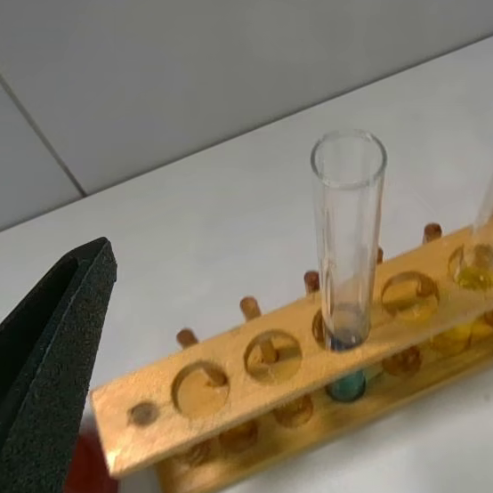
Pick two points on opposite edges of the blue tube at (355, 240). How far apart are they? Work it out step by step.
Real size ~ 1.7 cm
Edge pixels: (317, 240), (377, 240)
Size in the image = 377 - 317 = 60 px
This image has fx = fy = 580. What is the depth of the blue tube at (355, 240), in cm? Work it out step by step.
Depth = focal length * real size / size in the image = 580 * 1.7 / 60 = 16.4 cm
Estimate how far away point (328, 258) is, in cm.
16.8
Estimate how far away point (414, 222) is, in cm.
34.4
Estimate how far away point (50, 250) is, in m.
0.38
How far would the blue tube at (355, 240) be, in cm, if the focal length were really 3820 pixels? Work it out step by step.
Depth = focal length * real size / size in the image = 3820 * 1.7 / 60 = 108.2 cm
